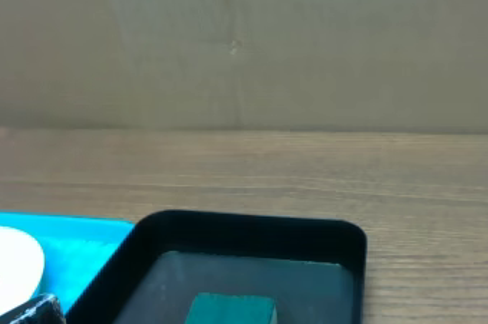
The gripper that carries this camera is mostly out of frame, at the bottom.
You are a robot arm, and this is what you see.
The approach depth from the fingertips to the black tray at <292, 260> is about 0.243 m.
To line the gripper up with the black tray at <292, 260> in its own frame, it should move 0.004 m to the right and 0.173 m down.
